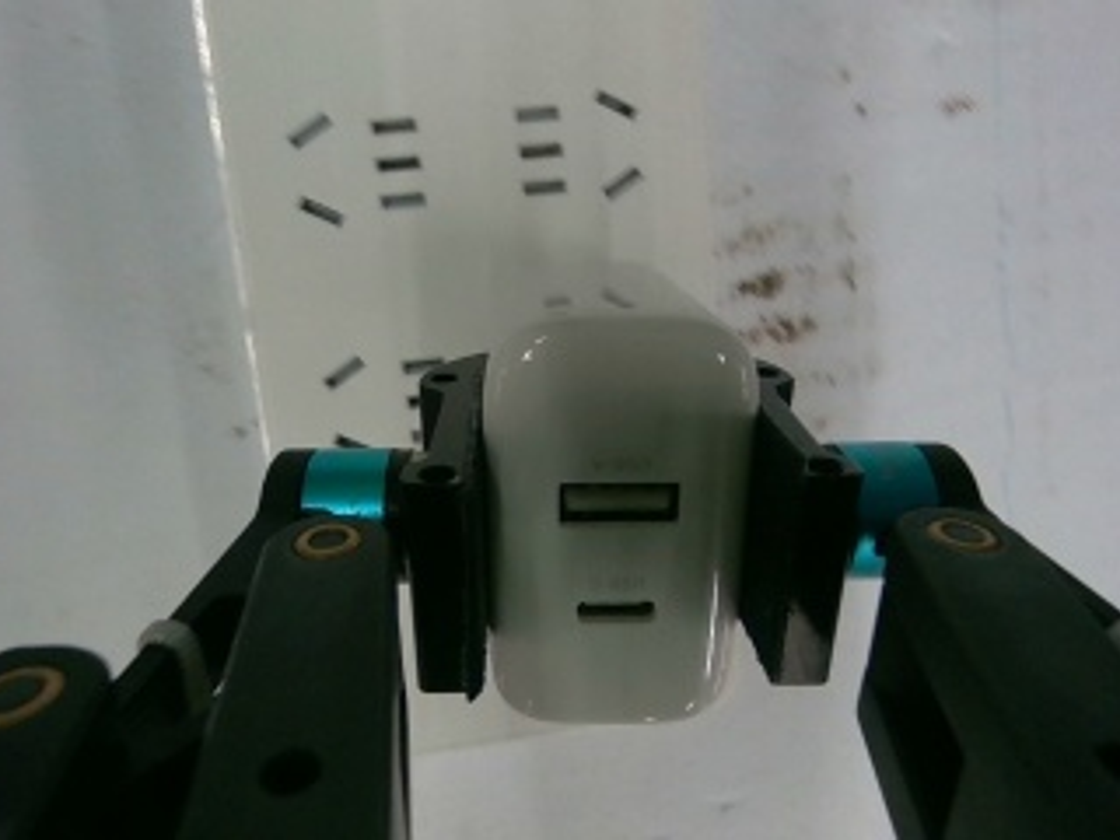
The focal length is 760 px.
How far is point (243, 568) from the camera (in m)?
0.08
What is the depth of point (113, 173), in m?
0.15
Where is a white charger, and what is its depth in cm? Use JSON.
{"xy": [621, 383], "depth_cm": 8.7}
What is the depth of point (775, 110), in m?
0.17
